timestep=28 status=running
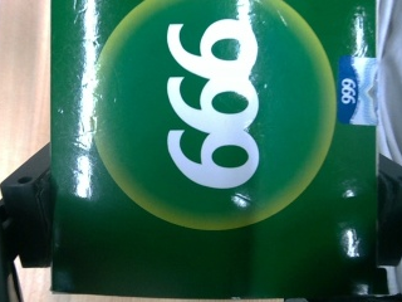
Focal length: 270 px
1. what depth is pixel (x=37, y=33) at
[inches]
5.6
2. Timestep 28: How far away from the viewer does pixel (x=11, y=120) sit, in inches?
5.6
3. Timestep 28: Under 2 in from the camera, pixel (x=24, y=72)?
no
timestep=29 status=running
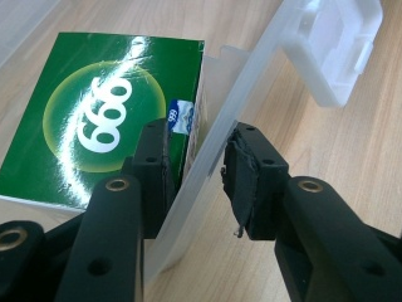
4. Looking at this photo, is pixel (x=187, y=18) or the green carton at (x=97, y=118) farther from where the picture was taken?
pixel (x=187, y=18)
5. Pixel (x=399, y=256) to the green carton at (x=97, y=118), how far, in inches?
3.9
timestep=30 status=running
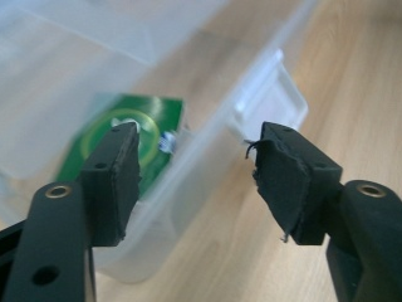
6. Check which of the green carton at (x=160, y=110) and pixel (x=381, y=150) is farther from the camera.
pixel (x=381, y=150)
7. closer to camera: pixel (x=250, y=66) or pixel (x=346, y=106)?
pixel (x=346, y=106)
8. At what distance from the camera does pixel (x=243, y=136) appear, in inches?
7.4
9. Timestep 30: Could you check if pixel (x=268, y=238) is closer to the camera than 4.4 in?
no
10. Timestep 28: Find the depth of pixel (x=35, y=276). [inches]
5.8
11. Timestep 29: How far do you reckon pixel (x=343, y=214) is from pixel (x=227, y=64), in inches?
6.7
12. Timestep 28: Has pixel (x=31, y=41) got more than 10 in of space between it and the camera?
no
